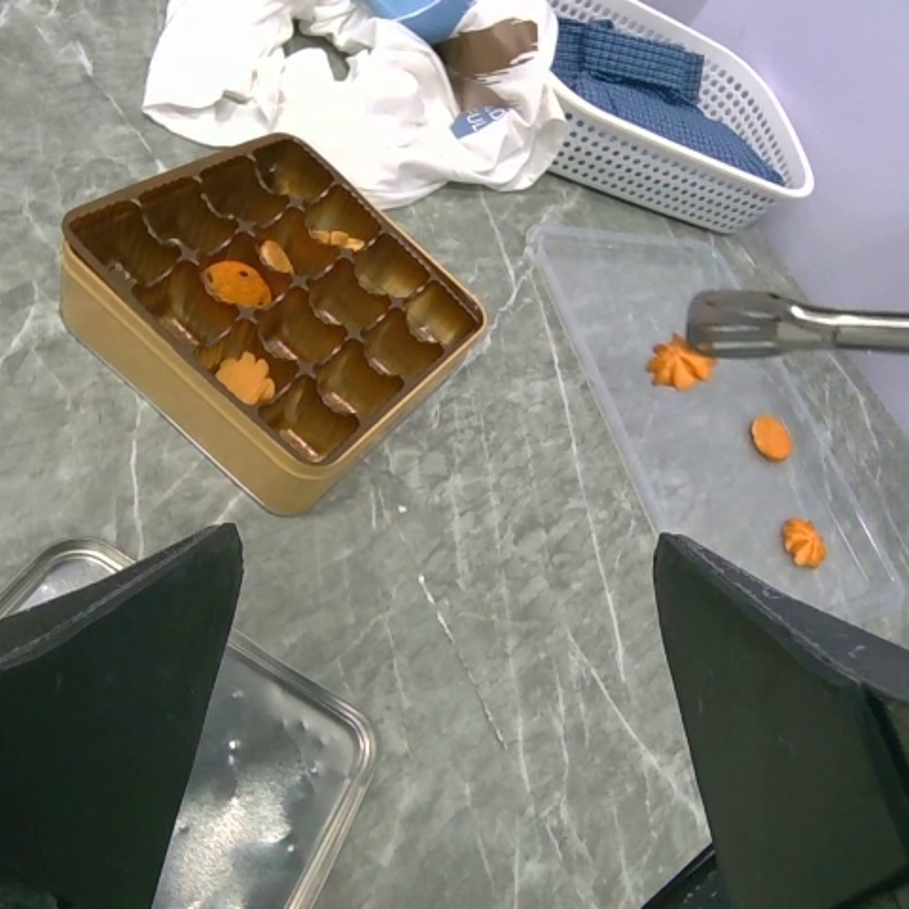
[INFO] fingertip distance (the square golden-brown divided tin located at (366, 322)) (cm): 33
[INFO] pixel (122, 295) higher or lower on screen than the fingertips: higher
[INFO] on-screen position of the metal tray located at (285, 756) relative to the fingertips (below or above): below
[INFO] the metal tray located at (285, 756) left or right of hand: left
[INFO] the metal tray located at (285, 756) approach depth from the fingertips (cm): 3
